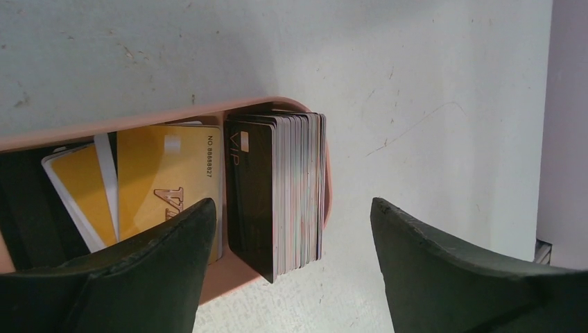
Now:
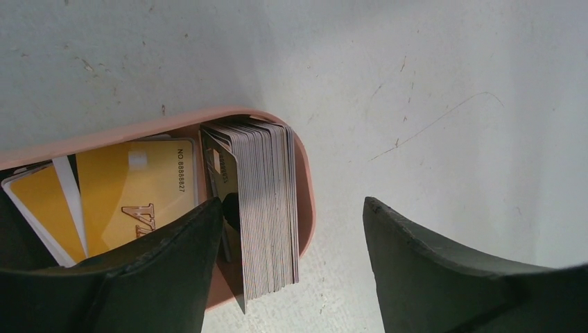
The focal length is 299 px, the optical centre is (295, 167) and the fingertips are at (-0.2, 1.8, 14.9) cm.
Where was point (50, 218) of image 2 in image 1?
[85, 199]
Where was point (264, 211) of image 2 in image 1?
[297, 188]
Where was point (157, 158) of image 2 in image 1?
[189, 143]
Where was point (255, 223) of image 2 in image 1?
[288, 199]
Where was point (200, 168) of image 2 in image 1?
[224, 156]
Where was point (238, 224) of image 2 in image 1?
[270, 202]
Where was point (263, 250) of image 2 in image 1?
[294, 226]
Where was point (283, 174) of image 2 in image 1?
[315, 156]
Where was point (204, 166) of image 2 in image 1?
[226, 155]
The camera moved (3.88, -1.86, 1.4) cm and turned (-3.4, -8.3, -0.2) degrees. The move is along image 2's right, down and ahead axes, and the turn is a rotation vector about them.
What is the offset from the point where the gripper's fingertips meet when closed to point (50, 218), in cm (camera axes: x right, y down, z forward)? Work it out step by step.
In image 1: (85, 199)
Lens distortion: small
With the camera's turn undone = (85, 199) rotated by (3.4, 8.3, 0.2) degrees = (145, 179)
Shift in x = 145 - 50 = 95 px
Pixels from centre = 145 - 295 = -150 px
Depth = (focal length × move right - pixels from centre × move ahead) / shift = (299 × 3.88 - (-150) × 1.4) / 95 = (1160.12 - (-210)) / 95 = 1370.12 / 95 = 14.4 cm
Right of the camera ≈ -12.0 cm
Down from the camera ≈ 2.5 cm
From the fingertips = (right, down, depth) - fingertips = (-12.0, 2.5, 14.4) - (-0.2, 1.8, 14.9) = (-11.8, 0.7, -0.5) cm
Between the fingers? no
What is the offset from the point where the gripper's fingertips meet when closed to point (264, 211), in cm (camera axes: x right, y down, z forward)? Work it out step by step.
In image 1: (297, 188)
Lens distortion: small
With the camera's turn undone = (297, 188) rotated by (3.4, 8.3, 0.2) degrees = (341, 170)
Shift in x = 341 - 264 = 77 px
Pixels from centre = 341 - 295 = 46 px
Depth = (focal length × move right - pixels from centre × move ahead) / shift = (299 × 3.88 - 46 × 1.4) / 77 = (1160.12 - 64.4) / 77 = 1095.72 / 77 = 14.2 cm
Right of the camera = (x - centre x) × depth / focal length = (264 - 295) × 14.2 / 299 = -1.5 cm
Down from the camera = (y - centre y) × depth / focal length = (211 - 167) × 14.2 / 299 = 2.1 cm
From the fingertips = (right, down, depth) - fingertips = (-1.5, 2.1, 14.2) - (-0.2, 1.8, 14.9) = (-1.3, 0.3, -0.7) cm
Between the fingers? yes
